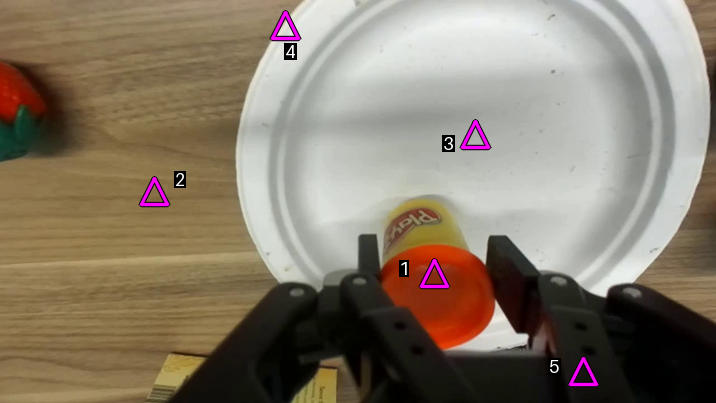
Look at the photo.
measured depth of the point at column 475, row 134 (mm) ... 203
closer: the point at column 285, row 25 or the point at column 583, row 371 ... point at column 583, row 371
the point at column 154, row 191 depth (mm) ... 216
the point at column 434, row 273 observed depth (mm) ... 158
